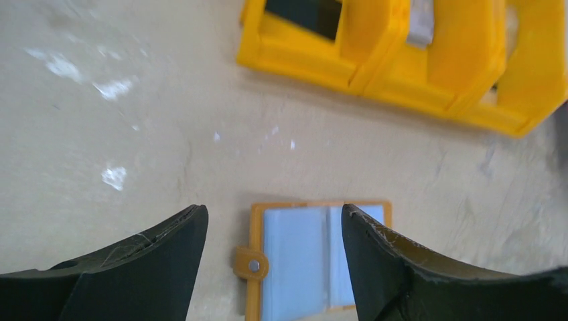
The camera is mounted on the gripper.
What's the extra depth of the spot at column 274, row 196 beyond the spot at column 488, row 275? Reply in plain English. -> It's 20.3 cm deeper.
Order the spot at column 530, row 119 and the spot at column 43, row 69 by distance to the camera: which is closest? Reply in plain English. -> The spot at column 43, row 69 is closest.
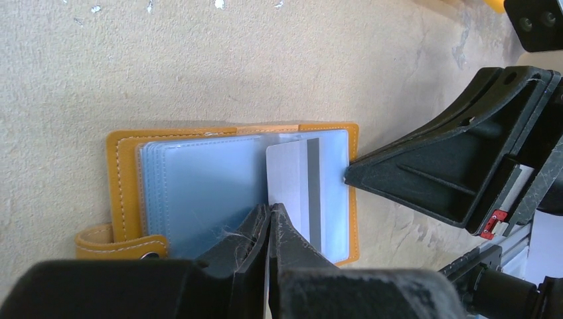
Order the spot at column 348, row 301 and the spot at column 213, row 210 by distance to the camera: which is closest? Reply in plain English. -> The spot at column 348, row 301 is closest.
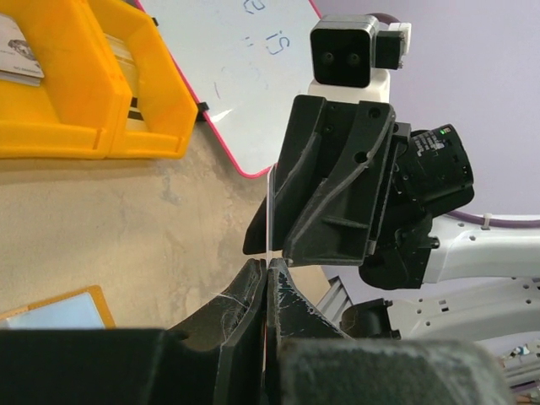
Order the spot at column 391, row 206 and the spot at column 209, row 20 by distance to the camera: which is closest? Reply in plain English. -> The spot at column 391, row 206 is closest.
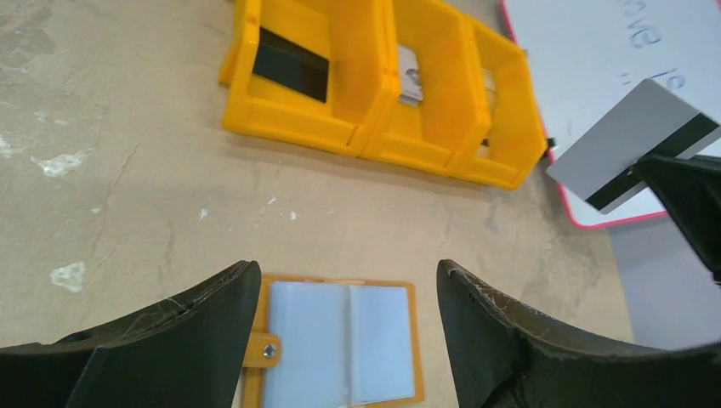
Order the spot at column 299, row 286 and the spot at column 141, row 227 by distance to the camera: which is closest? Reply in plain English. -> The spot at column 141, row 227 is closest.
